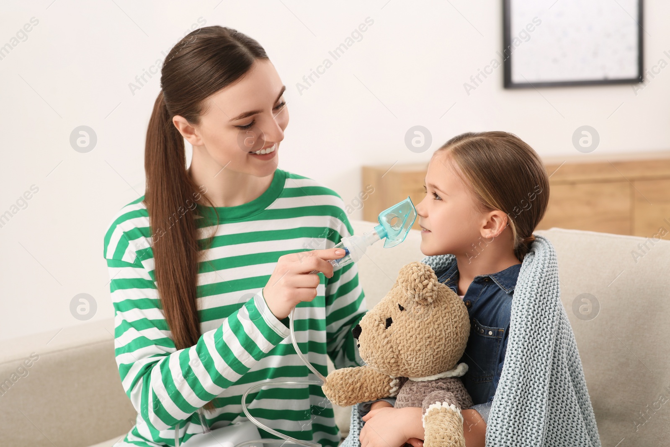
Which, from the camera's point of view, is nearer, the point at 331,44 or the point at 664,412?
the point at 664,412

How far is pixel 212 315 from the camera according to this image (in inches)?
46.4

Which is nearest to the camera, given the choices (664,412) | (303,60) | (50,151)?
(664,412)

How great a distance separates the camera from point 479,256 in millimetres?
997

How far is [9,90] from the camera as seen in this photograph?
242 centimetres

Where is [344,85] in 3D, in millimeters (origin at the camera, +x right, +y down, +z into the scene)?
(52, -761, 3084)

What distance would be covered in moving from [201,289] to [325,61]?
2.12m

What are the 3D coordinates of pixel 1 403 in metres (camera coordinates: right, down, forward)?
(-0.79, 0.43, 1.32)

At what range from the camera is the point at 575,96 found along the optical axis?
340 cm

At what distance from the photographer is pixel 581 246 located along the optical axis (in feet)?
3.98

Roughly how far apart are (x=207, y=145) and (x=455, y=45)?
243 centimetres

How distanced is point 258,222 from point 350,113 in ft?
6.59

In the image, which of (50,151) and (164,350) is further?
(50,151)

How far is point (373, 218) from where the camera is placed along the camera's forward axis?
10.1 ft

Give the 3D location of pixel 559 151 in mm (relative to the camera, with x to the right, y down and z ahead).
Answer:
(1366, -436, 3395)

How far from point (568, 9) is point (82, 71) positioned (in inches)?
106

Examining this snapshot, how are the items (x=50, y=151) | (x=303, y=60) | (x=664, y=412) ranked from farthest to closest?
(x=303, y=60) → (x=50, y=151) → (x=664, y=412)

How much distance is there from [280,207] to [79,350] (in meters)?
0.66

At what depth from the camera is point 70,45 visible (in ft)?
8.21

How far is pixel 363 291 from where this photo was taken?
1.44 m

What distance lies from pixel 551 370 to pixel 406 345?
226 millimetres

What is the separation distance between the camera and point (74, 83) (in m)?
2.52

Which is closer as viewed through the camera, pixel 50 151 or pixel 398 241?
pixel 398 241
